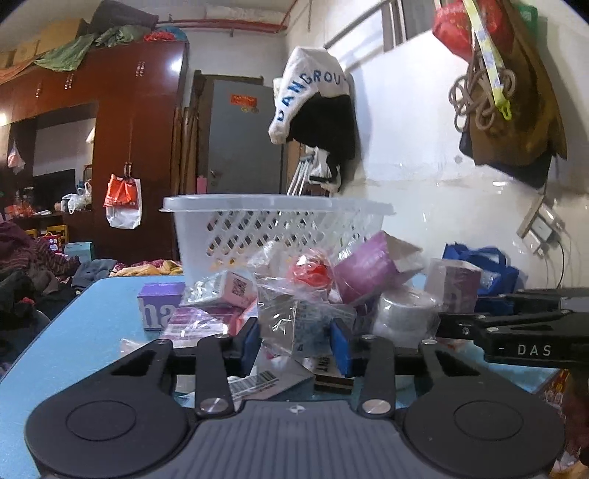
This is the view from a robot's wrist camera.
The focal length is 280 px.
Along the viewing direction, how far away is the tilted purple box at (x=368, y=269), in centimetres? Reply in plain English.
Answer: From the viewpoint of this photo, the tilted purple box at (x=368, y=269) is 17.9 centimetres away.
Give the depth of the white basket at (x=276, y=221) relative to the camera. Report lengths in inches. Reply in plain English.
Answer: Seen from the camera, the white basket at (x=276, y=221) lies at a depth of 11.4 inches.
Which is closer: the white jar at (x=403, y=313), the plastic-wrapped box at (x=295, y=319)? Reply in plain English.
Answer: Of the white jar at (x=403, y=313) and the plastic-wrapped box at (x=295, y=319), the lower depth value goes to the plastic-wrapped box.
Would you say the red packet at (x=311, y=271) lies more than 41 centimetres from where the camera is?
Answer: No.
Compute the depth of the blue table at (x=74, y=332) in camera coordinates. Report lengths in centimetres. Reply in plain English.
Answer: The camera sees the blue table at (x=74, y=332) at a depth of 21.7 centimetres.
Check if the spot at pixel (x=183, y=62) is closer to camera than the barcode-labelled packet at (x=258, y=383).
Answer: No.
